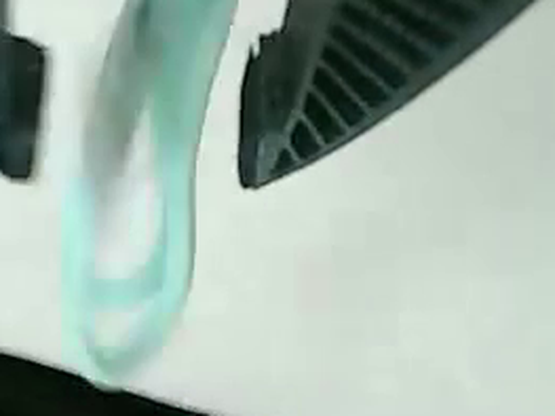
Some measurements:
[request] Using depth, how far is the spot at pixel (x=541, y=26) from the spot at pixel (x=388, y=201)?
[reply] My estimate is 8.2 cm.
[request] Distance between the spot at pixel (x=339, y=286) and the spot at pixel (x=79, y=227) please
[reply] That's roughly 10.9 cm.
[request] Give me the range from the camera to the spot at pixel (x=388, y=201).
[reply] Roughly 37.9 cm.
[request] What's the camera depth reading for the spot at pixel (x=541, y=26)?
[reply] I'd estimate 34.8 cm.
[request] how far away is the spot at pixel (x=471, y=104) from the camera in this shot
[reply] I'd estimate 36.2 cm.
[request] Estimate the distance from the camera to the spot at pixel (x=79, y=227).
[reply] The spot at pixel (x=79, y=227) sits about 36.7 cm away.
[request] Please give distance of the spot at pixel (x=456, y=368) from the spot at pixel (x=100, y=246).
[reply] Around 16.2 cm.
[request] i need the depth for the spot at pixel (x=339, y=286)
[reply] About 39.5 cm from the camera.
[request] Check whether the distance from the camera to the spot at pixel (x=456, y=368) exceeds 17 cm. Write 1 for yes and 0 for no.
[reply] 1
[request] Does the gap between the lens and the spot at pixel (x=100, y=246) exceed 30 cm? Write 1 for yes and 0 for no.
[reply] 1
